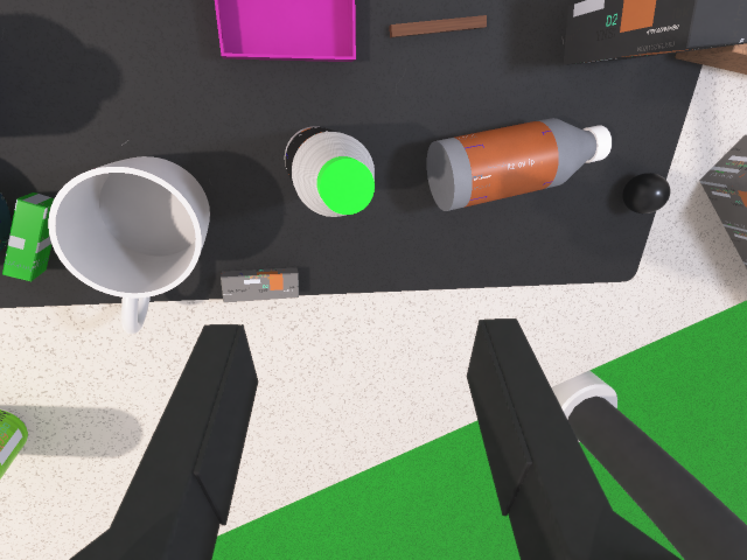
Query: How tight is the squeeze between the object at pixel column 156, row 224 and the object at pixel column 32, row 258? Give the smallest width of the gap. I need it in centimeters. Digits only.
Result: 2.0
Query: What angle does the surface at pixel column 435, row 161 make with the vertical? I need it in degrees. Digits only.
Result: 0
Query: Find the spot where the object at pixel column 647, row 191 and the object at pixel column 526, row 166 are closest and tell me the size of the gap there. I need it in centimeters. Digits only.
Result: 6.2
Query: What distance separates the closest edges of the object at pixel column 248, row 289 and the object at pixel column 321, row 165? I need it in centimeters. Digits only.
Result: 6.9
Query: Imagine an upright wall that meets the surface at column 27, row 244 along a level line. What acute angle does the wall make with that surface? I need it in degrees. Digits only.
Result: 90
